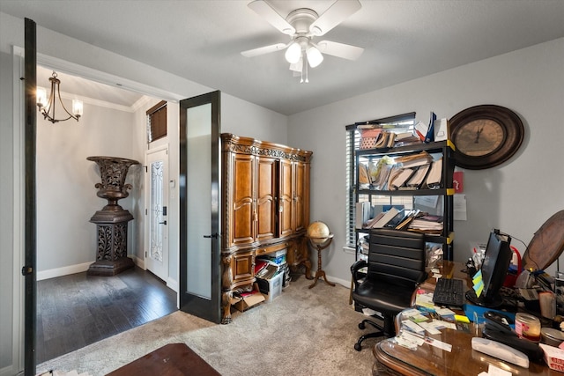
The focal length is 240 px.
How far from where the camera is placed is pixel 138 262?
4473 mm

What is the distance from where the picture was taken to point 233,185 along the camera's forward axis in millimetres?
2805

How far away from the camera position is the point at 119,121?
4.52 m

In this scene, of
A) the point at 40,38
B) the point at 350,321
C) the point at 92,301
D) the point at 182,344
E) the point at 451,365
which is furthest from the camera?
the point at 92,301

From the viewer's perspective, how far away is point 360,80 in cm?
288

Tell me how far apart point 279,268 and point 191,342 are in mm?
1418

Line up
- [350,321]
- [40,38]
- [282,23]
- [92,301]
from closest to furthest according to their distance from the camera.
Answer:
1. [282,23]
2. [40,38]
3. [350,321]
4. [92,301]

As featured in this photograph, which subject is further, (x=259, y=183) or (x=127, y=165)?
(x=127, y=165)

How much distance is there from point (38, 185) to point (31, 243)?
3.26 meters

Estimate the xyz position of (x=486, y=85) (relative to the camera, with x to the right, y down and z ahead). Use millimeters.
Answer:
(2056, -1030, 2408)

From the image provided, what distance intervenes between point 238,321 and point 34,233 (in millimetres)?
1942

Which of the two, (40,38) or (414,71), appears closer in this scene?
(40,38)

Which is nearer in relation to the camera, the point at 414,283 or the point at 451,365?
the point at 451,365

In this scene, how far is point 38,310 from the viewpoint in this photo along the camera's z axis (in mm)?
2777

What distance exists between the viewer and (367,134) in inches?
107

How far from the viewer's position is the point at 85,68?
2.10 m

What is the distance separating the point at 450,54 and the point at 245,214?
269 centimetres

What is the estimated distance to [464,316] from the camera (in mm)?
1218

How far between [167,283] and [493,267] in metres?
3.75

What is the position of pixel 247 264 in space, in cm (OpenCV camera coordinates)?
(-42, 93, 289)

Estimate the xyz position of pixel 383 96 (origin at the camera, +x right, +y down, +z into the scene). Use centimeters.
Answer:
(133, -120, 312)

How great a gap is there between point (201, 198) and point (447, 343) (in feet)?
7.93

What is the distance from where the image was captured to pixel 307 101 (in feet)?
11.8
